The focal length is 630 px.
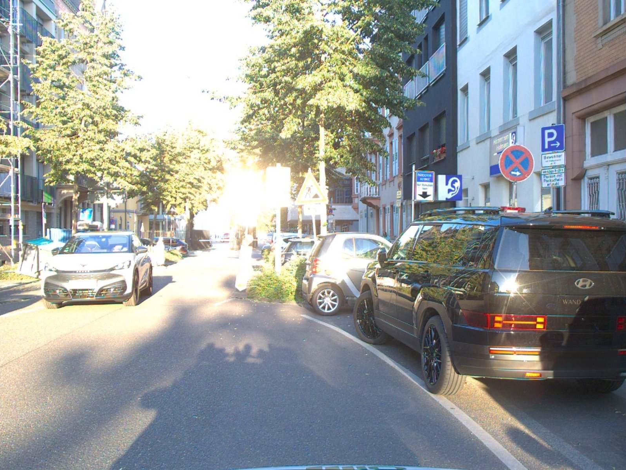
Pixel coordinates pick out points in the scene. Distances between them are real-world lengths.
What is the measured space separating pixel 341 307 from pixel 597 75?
22.2 feet

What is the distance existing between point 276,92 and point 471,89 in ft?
22.8

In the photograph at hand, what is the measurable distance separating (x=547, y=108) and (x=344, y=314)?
7.30 meters

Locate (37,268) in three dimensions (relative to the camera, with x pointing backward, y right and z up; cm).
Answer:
(-2320, -1005, -118)

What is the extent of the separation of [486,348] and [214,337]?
492 cm

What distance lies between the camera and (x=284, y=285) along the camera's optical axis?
1507cm

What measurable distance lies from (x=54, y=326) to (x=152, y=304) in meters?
3.58

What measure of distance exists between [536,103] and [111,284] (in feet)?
36.3

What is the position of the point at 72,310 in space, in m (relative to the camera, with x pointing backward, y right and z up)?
(-13.12, -4.95, -1.47)

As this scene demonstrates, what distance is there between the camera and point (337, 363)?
24.7 ft

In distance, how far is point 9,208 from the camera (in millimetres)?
32497

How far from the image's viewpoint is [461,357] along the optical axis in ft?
18.5

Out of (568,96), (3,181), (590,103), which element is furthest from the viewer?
(3,181)

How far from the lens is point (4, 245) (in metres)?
31.9

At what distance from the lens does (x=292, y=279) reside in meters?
15.1

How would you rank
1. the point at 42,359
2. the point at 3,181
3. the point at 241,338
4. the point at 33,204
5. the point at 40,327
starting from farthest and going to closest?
the point at 33,204
the point at 3,181
the point at 40,327
the point at 241,338
the point at 42,359

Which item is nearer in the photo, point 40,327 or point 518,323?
point 518,323

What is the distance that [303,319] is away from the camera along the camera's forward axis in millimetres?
11353

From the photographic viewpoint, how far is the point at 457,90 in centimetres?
2255

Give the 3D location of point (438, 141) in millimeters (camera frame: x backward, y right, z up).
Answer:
(-25252, 5049, 3570)

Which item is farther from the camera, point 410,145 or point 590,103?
point 410,145

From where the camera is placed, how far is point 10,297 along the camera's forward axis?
1640 centimetres
